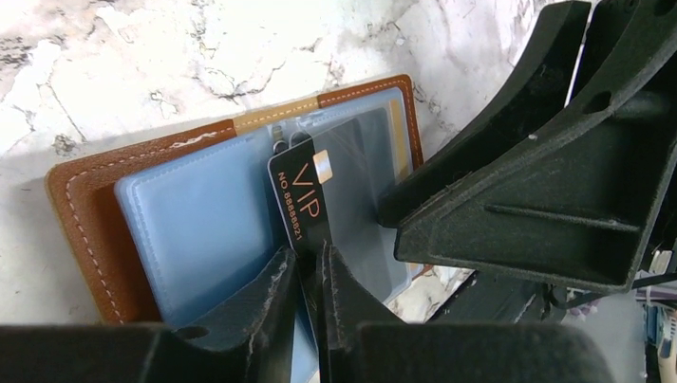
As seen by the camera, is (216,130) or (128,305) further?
(216,130)

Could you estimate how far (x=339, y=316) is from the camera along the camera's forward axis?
0.269ft

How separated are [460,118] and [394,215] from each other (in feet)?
0.33

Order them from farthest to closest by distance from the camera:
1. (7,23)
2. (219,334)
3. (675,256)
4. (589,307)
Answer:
(589,307), (675,256), (7,23), (219,334)

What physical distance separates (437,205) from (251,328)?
8.8 cm

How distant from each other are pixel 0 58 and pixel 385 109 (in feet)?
0.44

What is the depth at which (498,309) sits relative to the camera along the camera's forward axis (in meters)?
0.30

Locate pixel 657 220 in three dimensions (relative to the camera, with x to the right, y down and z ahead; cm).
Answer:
(11.2, 1.0, 14.5)

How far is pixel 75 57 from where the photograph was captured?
10.8 cm

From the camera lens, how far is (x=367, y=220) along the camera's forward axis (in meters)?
0.18

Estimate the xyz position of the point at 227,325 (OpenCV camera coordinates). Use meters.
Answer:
(-0.021, 0.025, 0.076)

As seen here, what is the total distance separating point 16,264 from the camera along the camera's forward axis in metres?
0.10

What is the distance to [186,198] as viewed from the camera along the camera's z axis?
11.5cm

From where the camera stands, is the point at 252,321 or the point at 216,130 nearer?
the point at 252,321

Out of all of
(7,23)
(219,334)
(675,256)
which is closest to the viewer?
(219,334)

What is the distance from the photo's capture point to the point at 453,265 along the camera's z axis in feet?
0.49

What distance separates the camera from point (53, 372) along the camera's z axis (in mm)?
31

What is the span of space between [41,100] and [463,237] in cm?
13.4

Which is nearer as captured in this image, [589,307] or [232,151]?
[232,151]

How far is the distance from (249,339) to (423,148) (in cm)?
17.4

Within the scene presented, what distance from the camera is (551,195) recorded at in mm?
143

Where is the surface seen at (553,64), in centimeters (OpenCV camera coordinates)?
(9.0, -5.3, 17.5)

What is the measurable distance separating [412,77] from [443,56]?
0.03 meters
